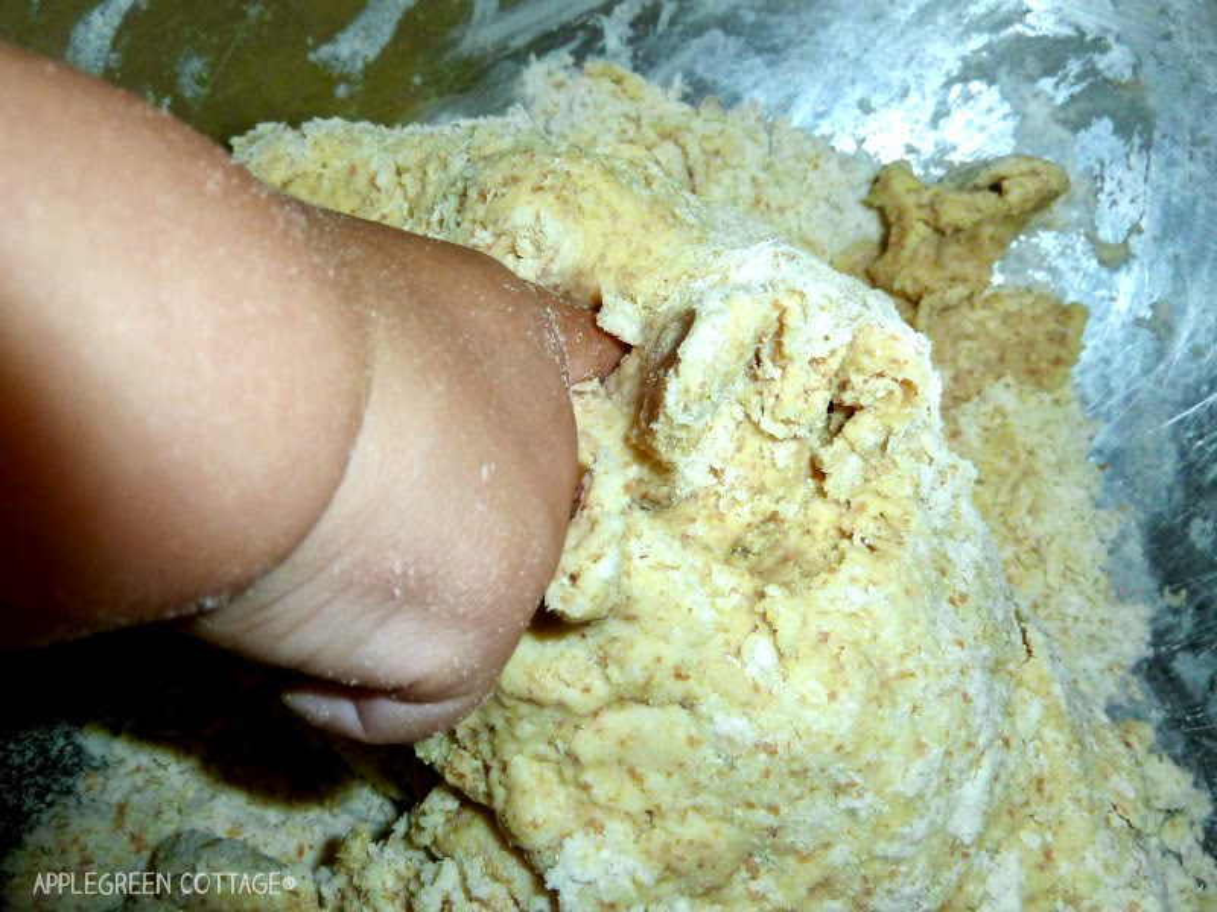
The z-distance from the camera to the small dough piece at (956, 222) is 18.5 centimeters.
